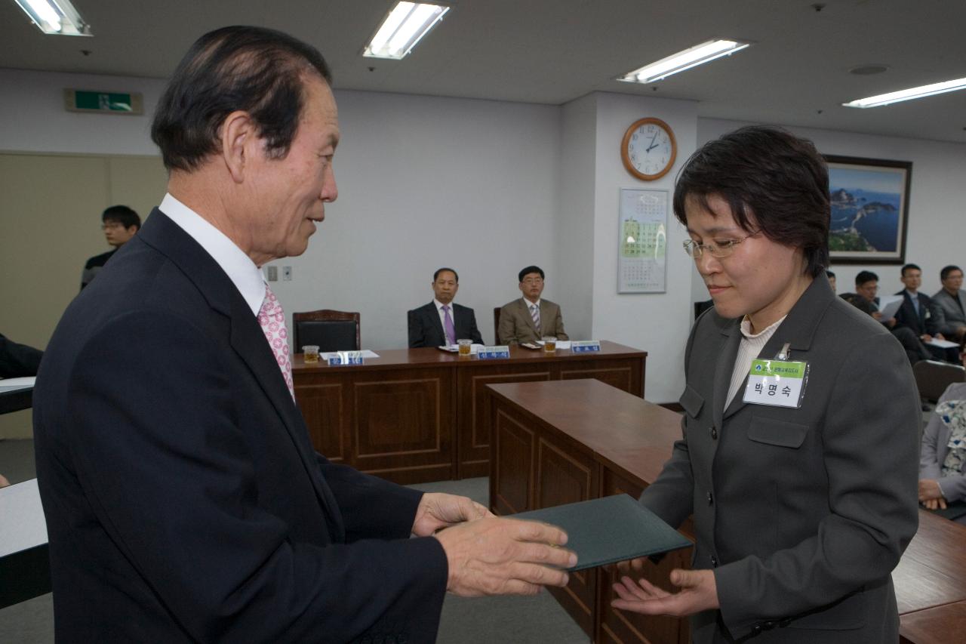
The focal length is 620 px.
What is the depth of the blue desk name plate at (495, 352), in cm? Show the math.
Edge pixels: (476, 353), (510, 353)
Real size ≈ 25.0 cm
Size in pixels = 510 − 476 = 34 px
Distance = focal length × real size / size in pixels = 620 × 25.0 / 34 = 455.9 cm
